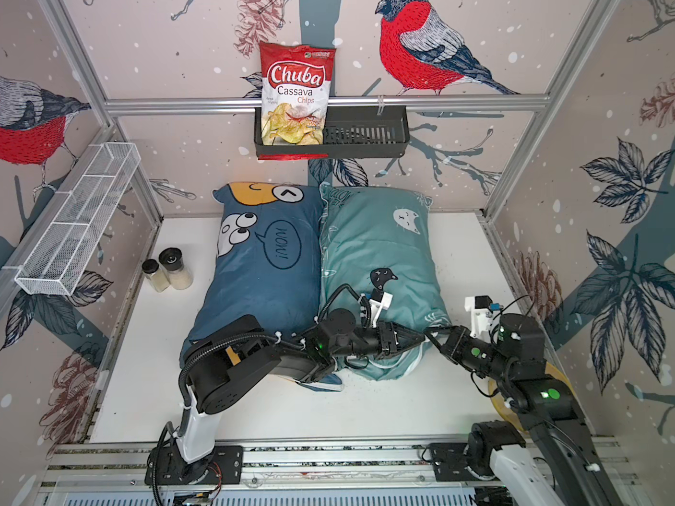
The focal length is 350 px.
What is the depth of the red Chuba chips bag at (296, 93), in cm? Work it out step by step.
Real span: about 16.7 cm
Opposite edges: (262, 93), (329, 93)
Span in pixels = 329 - 262 = 67 px
Depth = focal length * real span / span in pixels = 350 * 16.7 / 67 = 87.2 cm
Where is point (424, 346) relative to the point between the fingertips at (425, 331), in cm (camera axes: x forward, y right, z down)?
0.4, -0.1, 3.4
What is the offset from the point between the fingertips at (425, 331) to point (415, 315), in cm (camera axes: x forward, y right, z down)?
9.0, 0.6, -1.6
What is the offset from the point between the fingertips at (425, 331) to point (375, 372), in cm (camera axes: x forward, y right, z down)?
7.7, -9.4, 12.0
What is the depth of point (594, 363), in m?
0.83
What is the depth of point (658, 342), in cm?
66.7
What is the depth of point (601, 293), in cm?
79.7
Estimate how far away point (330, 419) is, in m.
0.82
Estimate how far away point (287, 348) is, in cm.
58.3
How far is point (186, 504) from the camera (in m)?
0.71
